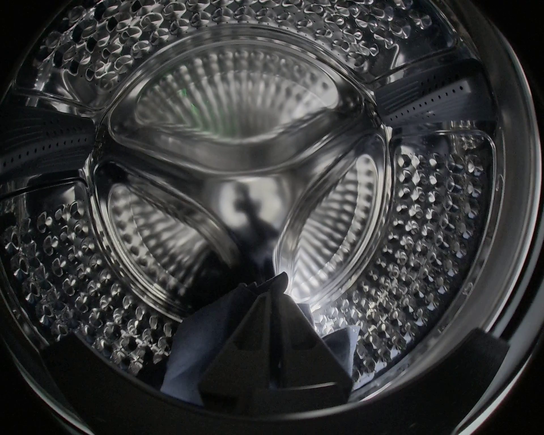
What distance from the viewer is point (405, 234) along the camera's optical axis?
0.175 m

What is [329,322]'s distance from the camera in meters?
0.230

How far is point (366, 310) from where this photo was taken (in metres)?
0.189

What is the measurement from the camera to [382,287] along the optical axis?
0.608 ft

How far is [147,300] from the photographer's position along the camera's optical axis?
6.53 inches

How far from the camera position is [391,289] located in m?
0.168

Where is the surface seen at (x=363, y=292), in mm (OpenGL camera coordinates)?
(160, -132, -212)

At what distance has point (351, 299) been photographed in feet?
0.737

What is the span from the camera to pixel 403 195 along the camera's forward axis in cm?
18.3

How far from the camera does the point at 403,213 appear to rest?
0.608 feet
